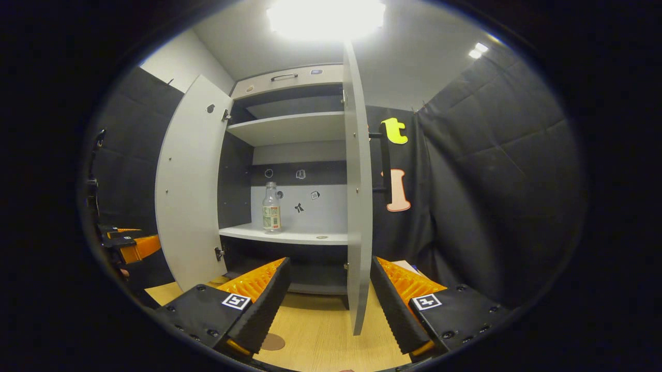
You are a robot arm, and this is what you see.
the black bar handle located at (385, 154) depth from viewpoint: 25.5 centimetres.
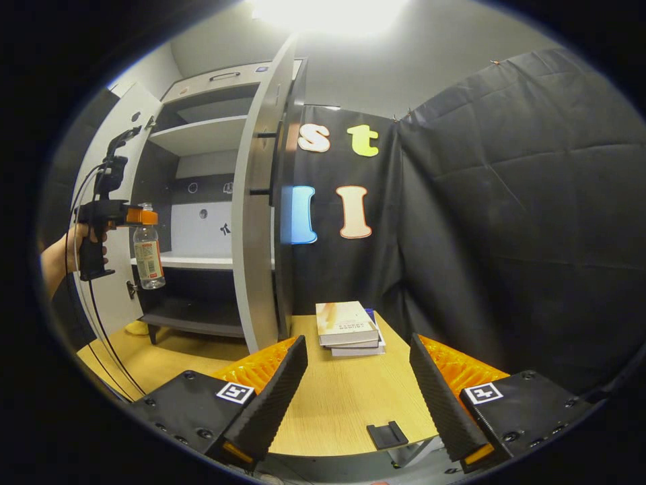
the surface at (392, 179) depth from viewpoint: 112.6 centimetres.
